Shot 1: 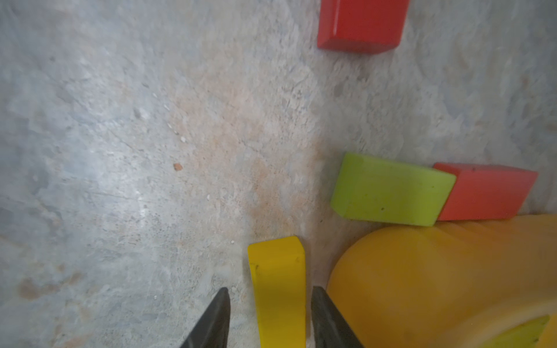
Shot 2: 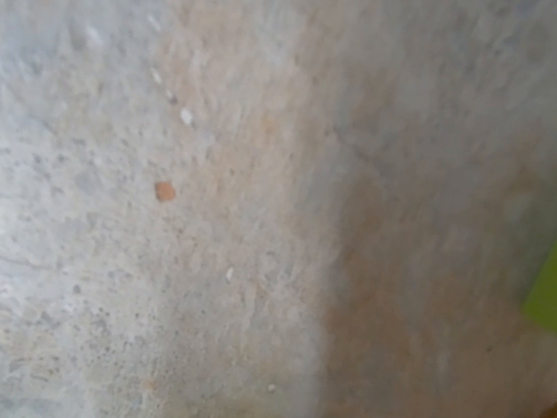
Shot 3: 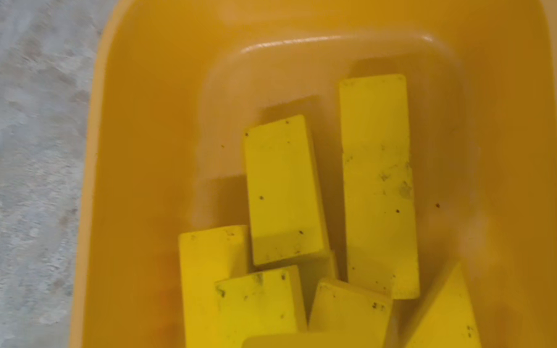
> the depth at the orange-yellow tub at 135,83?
178 mm.
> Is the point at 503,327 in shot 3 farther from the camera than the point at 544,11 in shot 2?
Yep.
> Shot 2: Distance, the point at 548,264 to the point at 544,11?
45 mm.
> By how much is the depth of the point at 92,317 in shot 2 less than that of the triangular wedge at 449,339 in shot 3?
81 mm.
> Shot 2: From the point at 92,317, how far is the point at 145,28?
50 mm.
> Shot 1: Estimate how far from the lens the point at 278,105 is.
92 mm.
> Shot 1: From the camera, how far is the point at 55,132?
79 mm.
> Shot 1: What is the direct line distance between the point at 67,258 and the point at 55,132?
58 mm.
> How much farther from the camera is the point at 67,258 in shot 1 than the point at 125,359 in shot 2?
22 mm.
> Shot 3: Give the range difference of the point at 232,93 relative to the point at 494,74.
57 mm.
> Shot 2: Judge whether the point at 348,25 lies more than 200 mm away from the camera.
Nope.
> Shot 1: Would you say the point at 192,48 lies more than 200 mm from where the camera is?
Nope.
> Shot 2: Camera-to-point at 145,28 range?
64 mm.
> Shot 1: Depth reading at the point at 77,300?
104 mm.
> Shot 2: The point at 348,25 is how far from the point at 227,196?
33 mm.
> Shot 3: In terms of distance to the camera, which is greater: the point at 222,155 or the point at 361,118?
The point at 222,155.
